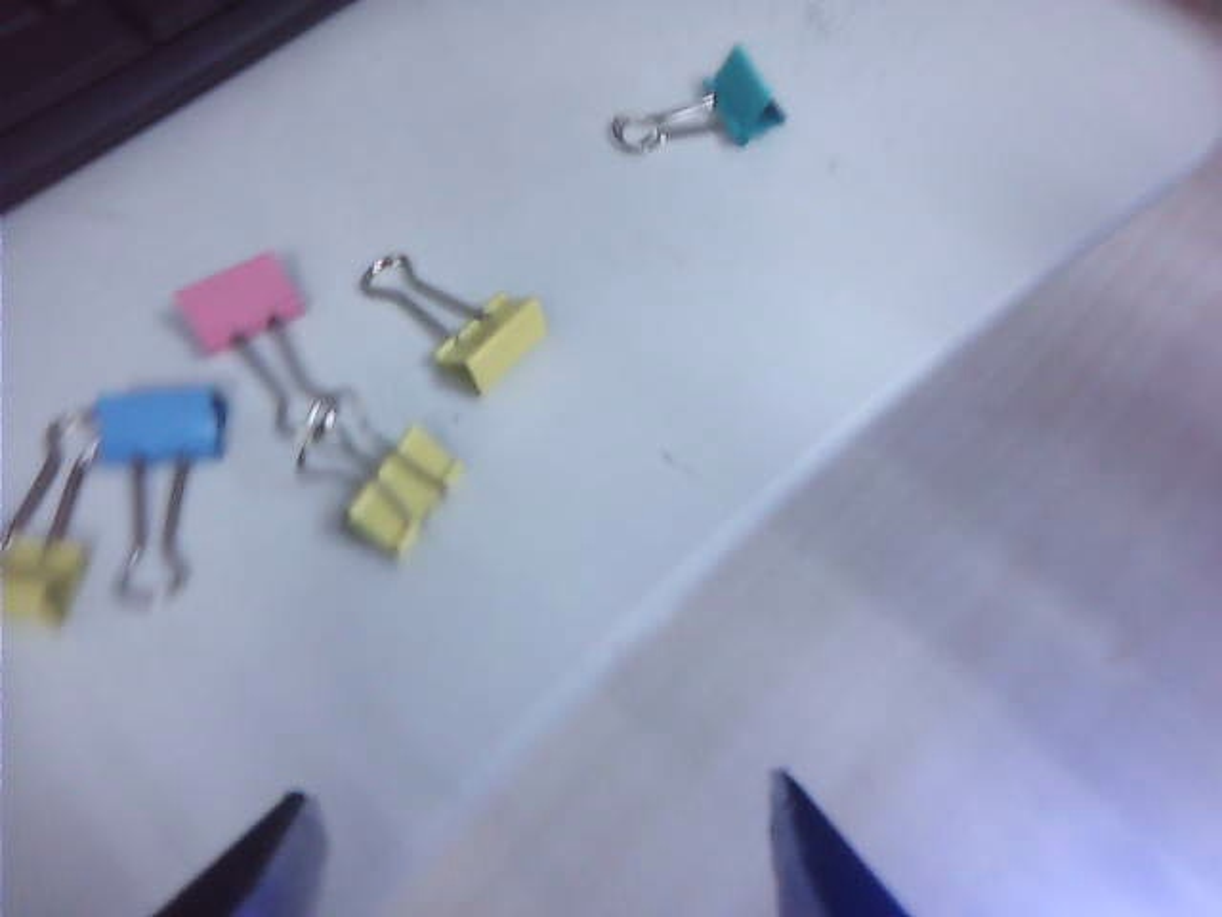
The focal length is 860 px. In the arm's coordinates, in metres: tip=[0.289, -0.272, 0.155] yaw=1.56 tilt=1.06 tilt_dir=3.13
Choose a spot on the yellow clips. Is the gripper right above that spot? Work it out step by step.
Yellow clips: pixel (44, 577)
Where the gripper would land: (565, 890)
Gap right in the image ≈ -0.112 m
Gap up in the image ≈ 0.054 m
Image right, in the arm's axes = (cos(yaw), sin(yaw)) = (cos(1.56), sin(1.56)) = (0.011, 1.000)
Image up, in the arm's axes = (-sin(yaw), cos(yaw)) = (-1.000, 0.011)
Move = gap right × image right + gap up × image up = -0.112 × (0.011, 1.000) + 0.054 × (-1.000, 0.011) = (-0.055, -0.111) m
New position = tip + move = (0.289, -0.272) + (-0.055, -0.111) = (0.234, -0.383) m
Length of the move = √((-0.055)² + (-0.111)²) = 0.124 m
Lined up (within 0.02 m)? 0.124 ≥ 0.02, so no
